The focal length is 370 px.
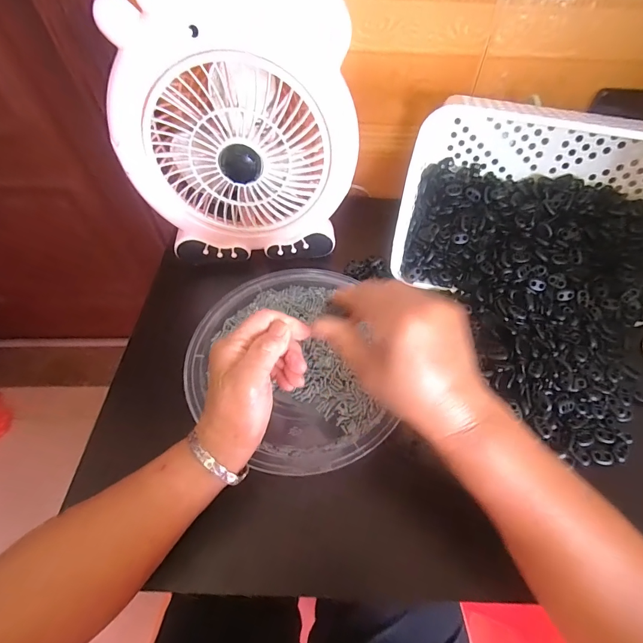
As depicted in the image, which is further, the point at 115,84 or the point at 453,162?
the point at 453,162

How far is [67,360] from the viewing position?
148.8cm

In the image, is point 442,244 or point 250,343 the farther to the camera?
point 442,244

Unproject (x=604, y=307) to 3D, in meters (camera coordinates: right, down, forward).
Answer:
(0.337, -0.017, 0.423)

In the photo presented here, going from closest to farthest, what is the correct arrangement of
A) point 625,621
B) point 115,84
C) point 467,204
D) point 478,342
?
point 625,621 < point 115,84 < point 478,342 < point 467,204

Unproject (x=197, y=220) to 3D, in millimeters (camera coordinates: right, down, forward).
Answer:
(-149, -122, 452)

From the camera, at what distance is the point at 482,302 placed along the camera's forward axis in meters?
0.44

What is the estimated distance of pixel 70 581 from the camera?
23.9 centimetres

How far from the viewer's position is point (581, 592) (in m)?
0.22

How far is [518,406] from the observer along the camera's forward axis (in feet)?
1.18

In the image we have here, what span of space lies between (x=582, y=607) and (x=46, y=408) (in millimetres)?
1592

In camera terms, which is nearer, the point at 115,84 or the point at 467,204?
the point at 115,84

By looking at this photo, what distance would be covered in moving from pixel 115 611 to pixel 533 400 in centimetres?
39.6

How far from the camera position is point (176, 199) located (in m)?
0.43

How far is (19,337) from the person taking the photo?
1.39 meters

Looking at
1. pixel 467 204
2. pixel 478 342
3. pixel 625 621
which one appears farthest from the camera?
pixel 467 204

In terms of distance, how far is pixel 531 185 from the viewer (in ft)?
1.47

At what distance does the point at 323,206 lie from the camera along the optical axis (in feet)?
1.51

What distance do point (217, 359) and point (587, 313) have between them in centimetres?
42.2

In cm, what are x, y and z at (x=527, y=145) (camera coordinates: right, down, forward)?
(24.8, -21.1, 43.2)

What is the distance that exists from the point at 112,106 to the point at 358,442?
0.40 m

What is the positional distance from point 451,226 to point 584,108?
23.9 centimetres

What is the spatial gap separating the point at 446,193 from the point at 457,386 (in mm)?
305
